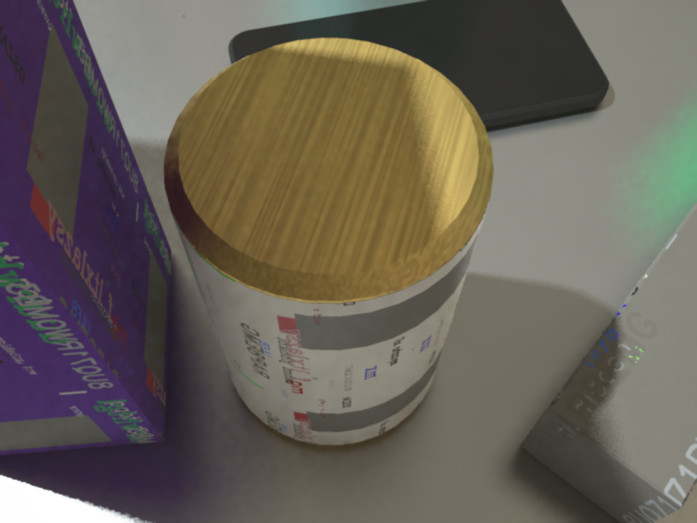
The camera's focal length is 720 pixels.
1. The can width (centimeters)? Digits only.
7.2
